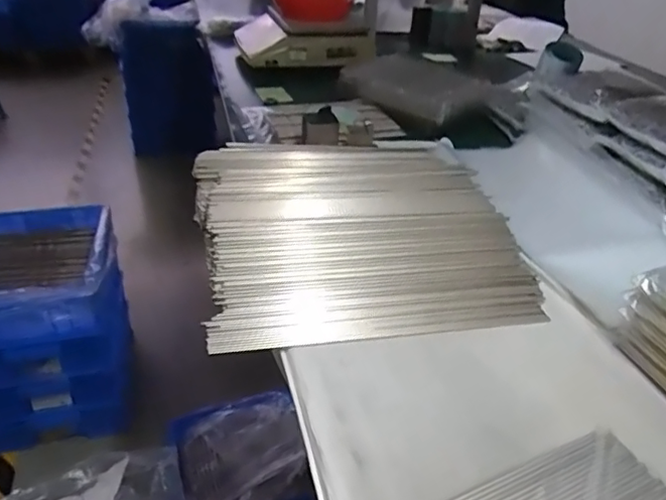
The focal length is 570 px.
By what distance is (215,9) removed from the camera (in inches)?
93.97

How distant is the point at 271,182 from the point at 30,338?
644mm

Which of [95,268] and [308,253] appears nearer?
[308,253]

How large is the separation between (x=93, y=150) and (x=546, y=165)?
1.94 meters

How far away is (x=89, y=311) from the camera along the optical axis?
114.1 cm

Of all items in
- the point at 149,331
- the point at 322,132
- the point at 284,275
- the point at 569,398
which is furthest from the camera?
the point at 149,331

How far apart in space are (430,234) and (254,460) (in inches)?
27.25

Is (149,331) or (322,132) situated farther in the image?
(149,331)

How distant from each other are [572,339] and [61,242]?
3.855ft

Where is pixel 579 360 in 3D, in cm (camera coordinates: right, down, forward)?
(26.0, 11.6, 59.2)

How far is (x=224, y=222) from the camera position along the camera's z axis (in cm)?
69.8

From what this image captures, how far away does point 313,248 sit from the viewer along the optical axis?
2.259ft

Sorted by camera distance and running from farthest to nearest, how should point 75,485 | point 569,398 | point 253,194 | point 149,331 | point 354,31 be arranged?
1. point 149,331
2. point 354,31
3. point 75,485
4. point 253,194
5. point 569,398

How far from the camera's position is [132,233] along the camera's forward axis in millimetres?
2066

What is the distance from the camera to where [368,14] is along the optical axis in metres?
1.59

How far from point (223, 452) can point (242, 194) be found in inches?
25.95

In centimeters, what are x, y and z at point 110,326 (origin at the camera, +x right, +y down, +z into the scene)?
(-45.8, 15.7, 118.7)

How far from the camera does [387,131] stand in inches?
41.69

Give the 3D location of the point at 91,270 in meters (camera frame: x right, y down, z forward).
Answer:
(-0.489, 0.042, 1.168)

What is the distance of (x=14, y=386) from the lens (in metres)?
1.20

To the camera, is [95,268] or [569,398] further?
[95,268]

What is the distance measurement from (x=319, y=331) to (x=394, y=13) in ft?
4.59

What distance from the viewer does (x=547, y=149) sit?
95.8 cm
